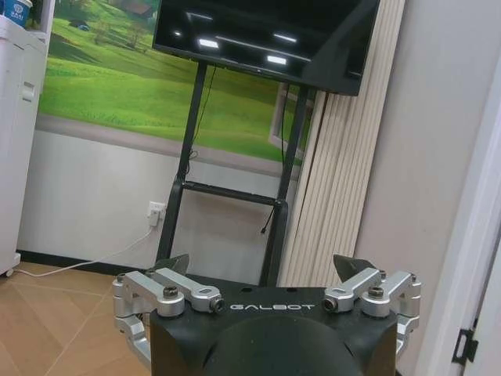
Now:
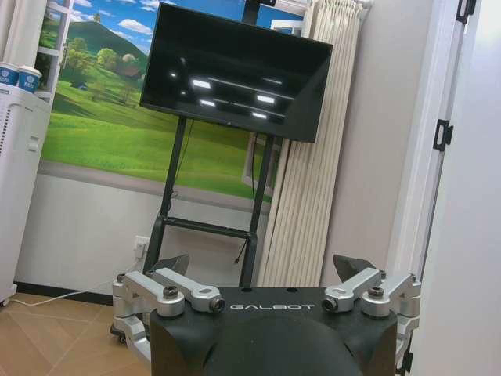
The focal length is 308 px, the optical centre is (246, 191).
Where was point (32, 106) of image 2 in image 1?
[23, 44]
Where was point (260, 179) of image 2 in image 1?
[290, 140]
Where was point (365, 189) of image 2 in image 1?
[419, 152]
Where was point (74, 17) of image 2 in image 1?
out of view
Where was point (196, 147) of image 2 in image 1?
[217, 101]
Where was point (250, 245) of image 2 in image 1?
[278, 214]
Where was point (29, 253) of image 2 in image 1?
[32, 219]
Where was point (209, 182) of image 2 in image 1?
[231, 143]
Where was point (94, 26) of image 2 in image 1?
out of view
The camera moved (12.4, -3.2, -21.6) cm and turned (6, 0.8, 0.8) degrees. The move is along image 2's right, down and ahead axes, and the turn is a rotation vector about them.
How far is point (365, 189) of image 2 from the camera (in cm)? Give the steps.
Match in image 1: (419, 152)
Lens distortion: small
Corrected for the turn = (419, 152) rotated by (-6, -0.8, -0.8) degrees = (412, 182)
Shift in x = 412 - 365 = 47 px
Pixels from centre = 412 - 246 = 166 px
Depth = (focal length × move right - pixels from centre × move ahead) / shift = (308 × 12.4 - 166 × (-21.6)) / 47 = (3819.2 - (-3585.6)) / 47 = 7404.8 / 47 = 157.5 cm
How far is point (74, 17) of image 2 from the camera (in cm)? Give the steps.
Match in image 1: out of view, so can't triangulate
Depth by eye ≈ 177.2 cm
